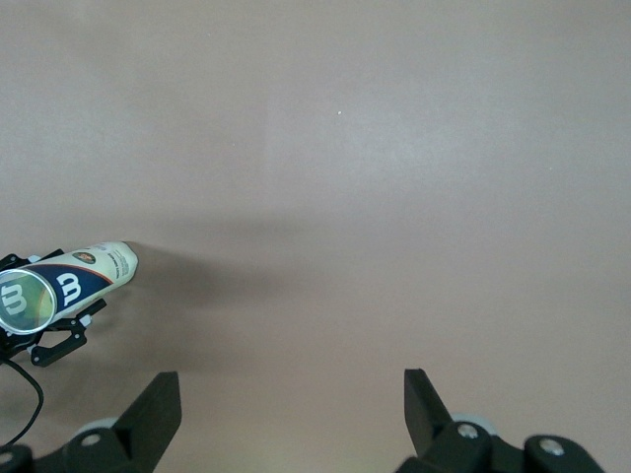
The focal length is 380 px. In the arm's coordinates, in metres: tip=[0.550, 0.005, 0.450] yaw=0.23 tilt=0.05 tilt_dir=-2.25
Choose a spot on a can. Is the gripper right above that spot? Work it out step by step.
Can: at (42, 291)
Where the gripper would land: (319, 234)
Offset right in the image: about -0.329 m
Offset up in the image: about -0.042 m
Image right, in the arm's axes = (cos(yaw), sin(yaw)) = (cos(0.23), sin(0.23)) = (0.974, 0.228)
Image up, in the arm's axes = (-sin(yaw), cos(yaw)) = (-0.228, 0.974)
Move = offset right * image right + offset up * image up = -0.329 * (0.974, 0.228) + (-0.042) * (-0.228, 0.974) = (-0.311, -0.116) m
New position = tip + move = (0.550, 0.005) + (-0.311, -0.116) = (0.239, -0.111) m
Length of the move = sqrt((-0.311)^2 + (-0.116)^2) = 0.332 m
Lined up (within 0.02 m)? 0.332 >= 0.02, so no
